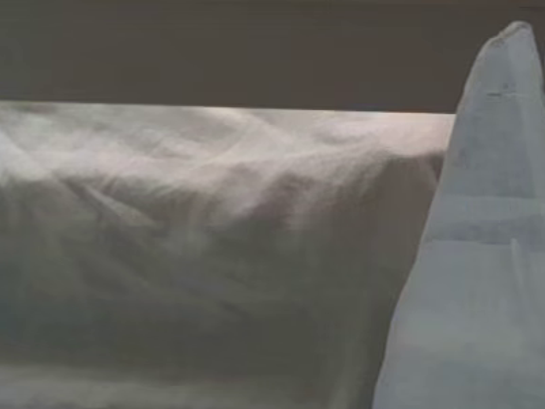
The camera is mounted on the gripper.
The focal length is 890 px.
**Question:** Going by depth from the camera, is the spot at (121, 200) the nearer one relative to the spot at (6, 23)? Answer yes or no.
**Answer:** No

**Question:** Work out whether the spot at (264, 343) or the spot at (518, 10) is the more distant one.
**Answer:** The spot at (264, 343)

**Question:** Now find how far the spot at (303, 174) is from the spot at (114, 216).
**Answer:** Roughly 174 millimeters

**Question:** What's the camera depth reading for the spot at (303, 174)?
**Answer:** Roughly 791 millimeters

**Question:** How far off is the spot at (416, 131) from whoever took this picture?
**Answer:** Roughly 759 millimeters

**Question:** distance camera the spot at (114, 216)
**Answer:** Roughly 840 millimeters

